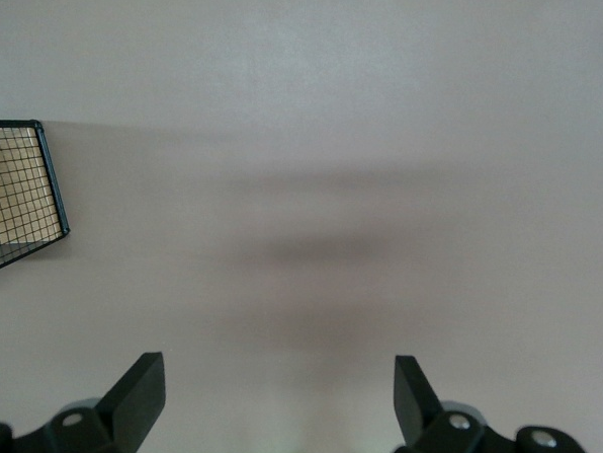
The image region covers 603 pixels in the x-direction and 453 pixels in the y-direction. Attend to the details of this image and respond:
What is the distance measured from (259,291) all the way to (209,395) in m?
0.203

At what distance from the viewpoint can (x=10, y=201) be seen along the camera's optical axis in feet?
1.664

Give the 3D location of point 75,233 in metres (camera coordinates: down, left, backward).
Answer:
(0.010, 0.319, -0.556)

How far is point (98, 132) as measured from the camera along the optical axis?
514mm

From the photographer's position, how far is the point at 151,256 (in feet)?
1.844

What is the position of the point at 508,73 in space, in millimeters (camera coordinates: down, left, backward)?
(-190, -258, -477)

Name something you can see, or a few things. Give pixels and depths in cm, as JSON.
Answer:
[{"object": "rack", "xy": [18, 195], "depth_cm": 51.0}]

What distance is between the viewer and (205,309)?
583 millimetres

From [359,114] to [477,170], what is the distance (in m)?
0.174

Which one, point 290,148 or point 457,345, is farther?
point 457,345

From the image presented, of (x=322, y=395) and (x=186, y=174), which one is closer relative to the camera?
(x=186, y=174)

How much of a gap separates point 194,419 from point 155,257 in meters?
0.282

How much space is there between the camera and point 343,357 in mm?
598

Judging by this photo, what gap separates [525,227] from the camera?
0.531 metres

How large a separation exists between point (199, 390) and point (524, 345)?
0.507 m

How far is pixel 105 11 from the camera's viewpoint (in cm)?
47.3

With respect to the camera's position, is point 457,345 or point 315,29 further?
point 457,345

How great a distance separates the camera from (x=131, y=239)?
0.556 m
